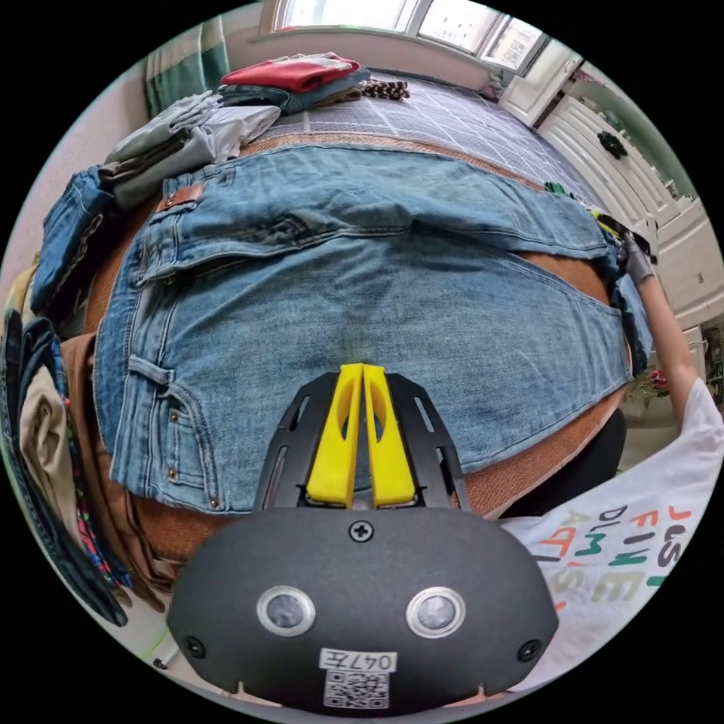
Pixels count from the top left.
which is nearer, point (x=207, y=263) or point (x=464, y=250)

point (x=207, y=263)

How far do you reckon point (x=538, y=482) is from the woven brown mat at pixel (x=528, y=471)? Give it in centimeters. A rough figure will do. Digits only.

6

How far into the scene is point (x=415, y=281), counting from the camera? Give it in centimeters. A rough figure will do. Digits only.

32

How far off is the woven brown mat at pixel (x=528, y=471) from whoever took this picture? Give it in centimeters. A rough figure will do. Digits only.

34

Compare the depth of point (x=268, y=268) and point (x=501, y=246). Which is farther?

point (x=501, y=246)

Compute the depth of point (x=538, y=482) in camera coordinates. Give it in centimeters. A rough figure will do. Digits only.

34

